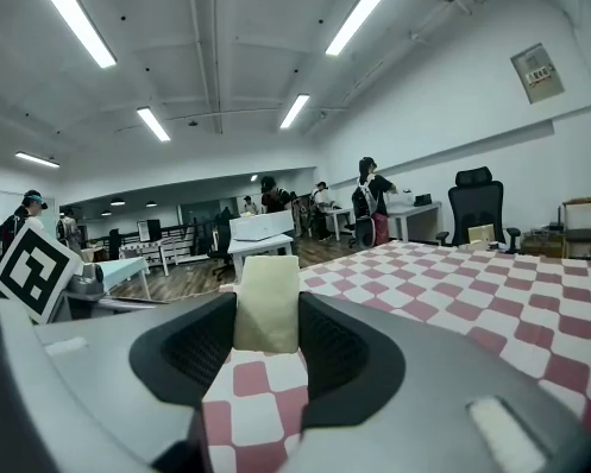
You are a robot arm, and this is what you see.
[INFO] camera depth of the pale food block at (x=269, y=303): 10cm
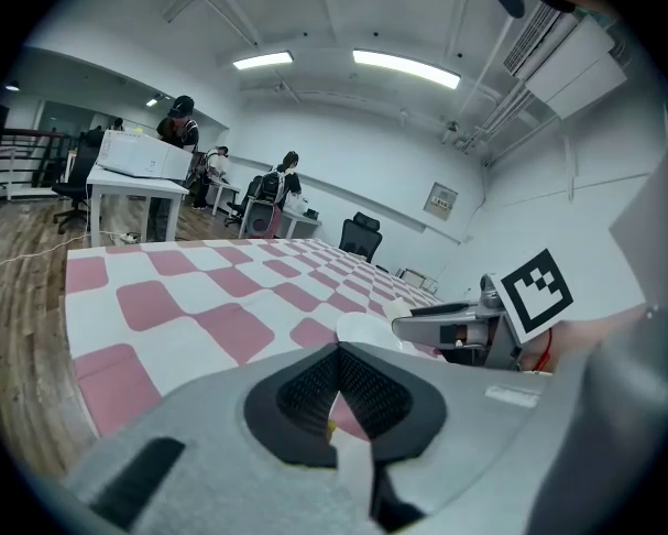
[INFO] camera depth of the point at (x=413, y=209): 254cm
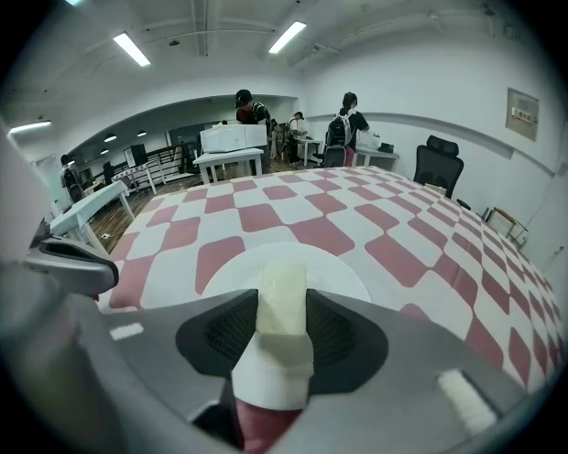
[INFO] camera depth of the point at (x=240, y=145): 123cm
